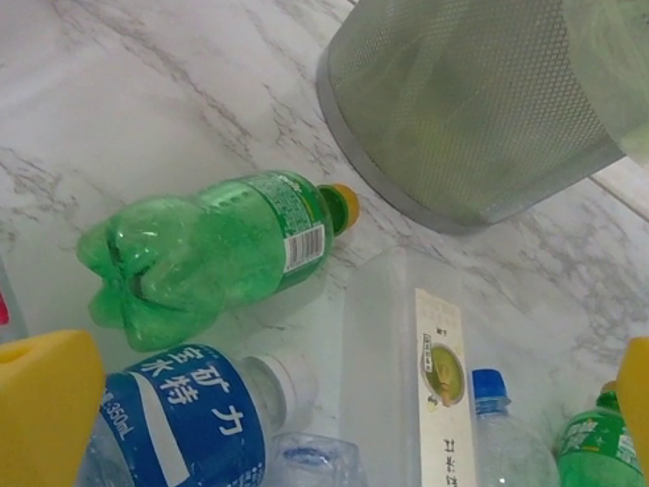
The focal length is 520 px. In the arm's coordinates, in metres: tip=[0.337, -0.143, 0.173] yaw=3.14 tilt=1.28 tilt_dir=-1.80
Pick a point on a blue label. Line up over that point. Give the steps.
Blue label: at (178, 411)
Spot straight below the gripper: (167, 459)
Error right in the picture ≈ 0.000 m
Error up in the picture ≈ 0.014 m
Picture right, in the arm's axes = (cos(yaw), sin(yaw)) = (cos(3.14), sin(3.14)) = (-1.000, 0.002)
Picture up, in the arm's axes = (-sin(yaw), cos(yaw)) = (-0.002, -1.000)
Move = error right × picture right + error up × picture up = 0.000 × (-1.000, 0.002) + 0.014 × (-0.002, -1.000) = (0.000, -0.014) m
Goal = tip + move = (0.337, -0.143) + (0.000, -0.014) = (0.337, -0.157) m
Distance to move = √(0.000² + (-0.014)²) = 0.014 m
Lined up to begin with (within 0.02 m)? 0.014 < 0.02, so yes
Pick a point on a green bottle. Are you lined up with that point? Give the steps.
Green bottle: at (178, 259)
Spot straight below the gripper: (167, 459)
Error right in the picture ≈ -0.012 m (measured in the arm's xy plane; from this camera angle, the point appears right of the landing spot)
Error up in the picture ≈ 0.069 m
Picture right, in the arm's axes = (cos(yaw), sin(yaw)) = (cos(3.14), sin(3.14)) = (-1.000, 0.002)
Picture up, in the arm's axes = (-sin(yaw), cos(yaw)) = (-0.002, -1.000)
Move = error right × picture right + error up × picture up = -0.012 × (-1.000, 0.002) + 0.069 × (-0.002, -1.000) = (0.012, -0.069) m
Goal = tip + move = (0.337, -0.143) + (0.012, -0.069) = (0.349, -0.212) m
Distance to move = √(0.012² + (-0.069)²) = 0.070 m
Lined up (within 0.02 m)? 0.070 ≥ 0.02, so no
